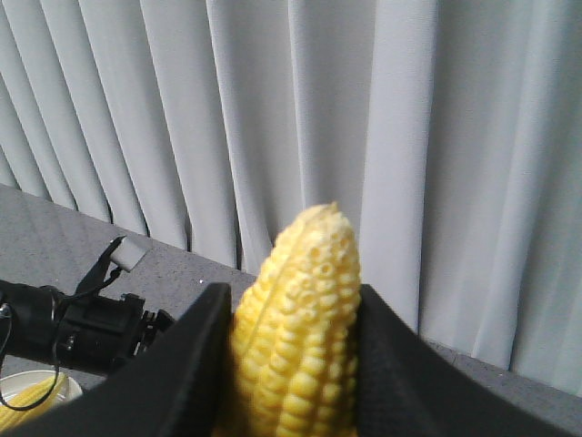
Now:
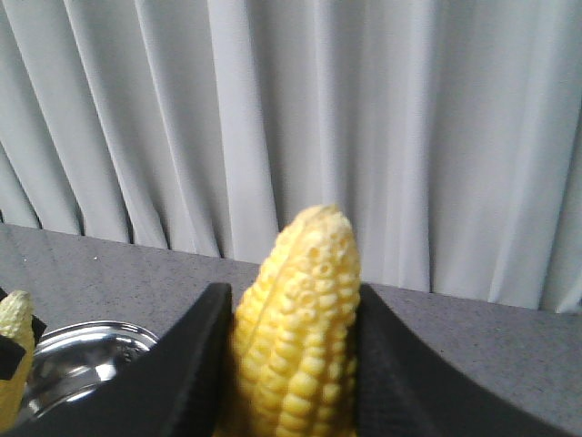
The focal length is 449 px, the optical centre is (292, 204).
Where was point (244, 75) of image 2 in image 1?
[416, 103]
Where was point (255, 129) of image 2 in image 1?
[415, 171]
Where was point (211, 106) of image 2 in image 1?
[358, 134]
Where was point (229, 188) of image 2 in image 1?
[365, 233]
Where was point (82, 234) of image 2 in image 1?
[187, 248]
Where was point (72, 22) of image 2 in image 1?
[212, 24]
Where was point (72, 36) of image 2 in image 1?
[208, 40]
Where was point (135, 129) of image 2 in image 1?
[262, 149]
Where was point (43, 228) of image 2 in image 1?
[149, 234]
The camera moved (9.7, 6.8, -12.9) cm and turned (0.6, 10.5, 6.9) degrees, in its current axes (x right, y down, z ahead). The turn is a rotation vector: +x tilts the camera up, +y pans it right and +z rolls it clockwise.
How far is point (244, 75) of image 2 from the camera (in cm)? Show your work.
In image 1: (416, 103)
Lens distortion: small
Without the rotation = (416, 103) rotated by (-0.6, -10.5, -6.9) degrees = (319, 102)
Disparity in x = 319 - 244 = 75 px
Pixels from centre = 319 - 292 = 27 px
Depth = (focal length * move right - pixels from centre * move ahead) / disparity = (449 * 9.7 - 27 * (-12.9)) / 75 = (4355.3 - (-348.3)) / 75 = 4703.6 / 75 = 62.7 cm
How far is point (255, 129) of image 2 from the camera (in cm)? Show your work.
In image 1: (415, 171)
Lens distortion: small
Without the rotation = (415, 171) rotated by (-0.6, -10.5, -6.9) degrees = (326, 167)
Disparity in x = 326 - 255 = 71 px
Pixels from centre = 326 - 292 = 34 px
Depth = (focal length * move right - pixels from centre * move ahead) / disparity = (449 * 9.7 - 34 * (-12.9)) / 71 = (4355.3 - (-438.6)) / 71 = 4793.9 / 71 = 67.5 cm
